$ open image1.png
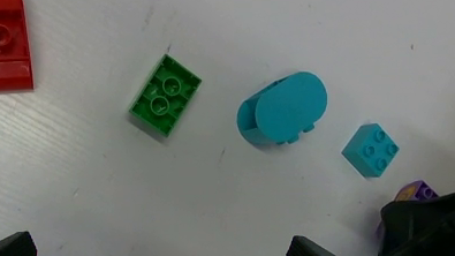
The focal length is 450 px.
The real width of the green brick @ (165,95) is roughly 32 mm.
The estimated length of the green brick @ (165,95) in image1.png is 49 mm.
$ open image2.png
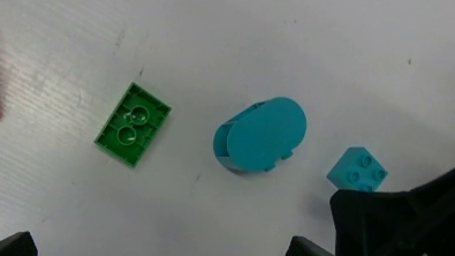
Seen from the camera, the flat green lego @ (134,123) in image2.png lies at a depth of 297 mm.
